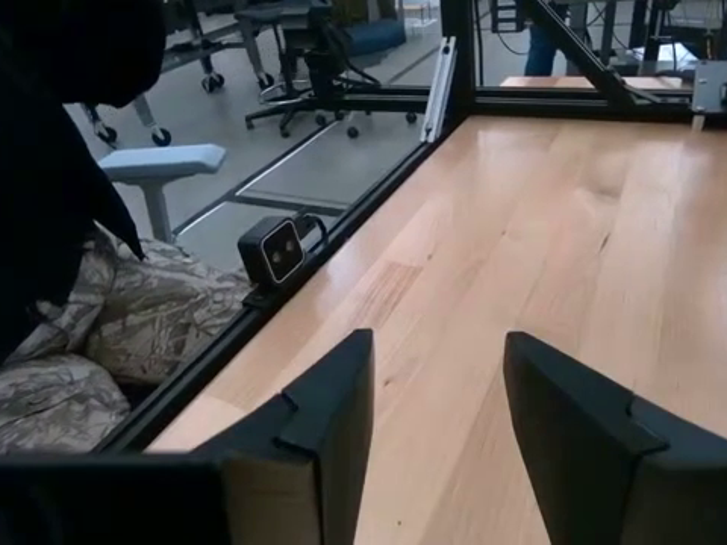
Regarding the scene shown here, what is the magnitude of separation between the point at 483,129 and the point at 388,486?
517 mm

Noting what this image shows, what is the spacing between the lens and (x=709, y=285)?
34.4cm

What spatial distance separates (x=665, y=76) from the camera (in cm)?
67.4

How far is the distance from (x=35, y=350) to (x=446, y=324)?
0.362m

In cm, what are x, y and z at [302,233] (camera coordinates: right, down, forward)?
(-5.4, -3.5, 44.9)

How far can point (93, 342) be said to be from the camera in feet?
1.641

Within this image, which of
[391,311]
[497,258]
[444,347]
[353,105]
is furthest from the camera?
[353,105]

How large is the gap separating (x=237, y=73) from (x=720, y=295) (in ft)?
15.126

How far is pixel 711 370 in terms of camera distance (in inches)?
11.24

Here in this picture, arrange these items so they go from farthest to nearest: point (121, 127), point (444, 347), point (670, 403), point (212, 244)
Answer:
point (121, 127) → point (212, 244) → point (444, 347) → point (670, 403)

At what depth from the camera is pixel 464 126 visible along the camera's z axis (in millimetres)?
675

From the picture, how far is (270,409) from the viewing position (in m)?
0.071

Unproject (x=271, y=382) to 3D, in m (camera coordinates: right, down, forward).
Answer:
(-0.063, 0.076, 0.346)

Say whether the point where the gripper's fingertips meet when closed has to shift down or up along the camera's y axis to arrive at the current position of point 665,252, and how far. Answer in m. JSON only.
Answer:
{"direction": "up", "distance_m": 0.035}

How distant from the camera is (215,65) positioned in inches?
167.58

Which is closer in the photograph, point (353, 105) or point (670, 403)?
point (670, 403)

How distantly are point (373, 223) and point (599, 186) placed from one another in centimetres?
23.2

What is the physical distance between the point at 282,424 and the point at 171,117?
4.216 m

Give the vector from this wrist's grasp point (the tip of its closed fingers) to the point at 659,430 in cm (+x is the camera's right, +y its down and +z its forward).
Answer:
(2.0, 0.2, -4.7)

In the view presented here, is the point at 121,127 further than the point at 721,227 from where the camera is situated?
Yes

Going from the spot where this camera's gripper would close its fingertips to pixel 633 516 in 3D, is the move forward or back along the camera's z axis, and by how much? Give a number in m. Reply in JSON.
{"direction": "back", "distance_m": 0.051}

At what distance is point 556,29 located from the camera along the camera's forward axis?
578mm

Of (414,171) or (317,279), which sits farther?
(414,171)

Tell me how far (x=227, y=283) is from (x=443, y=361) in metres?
0.270

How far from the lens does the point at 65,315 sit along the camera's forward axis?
47.3 cm

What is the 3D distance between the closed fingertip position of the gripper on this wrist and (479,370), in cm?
22.5

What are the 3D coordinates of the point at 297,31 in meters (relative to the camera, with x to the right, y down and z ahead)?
(-0.103, -0.381, 0.784)
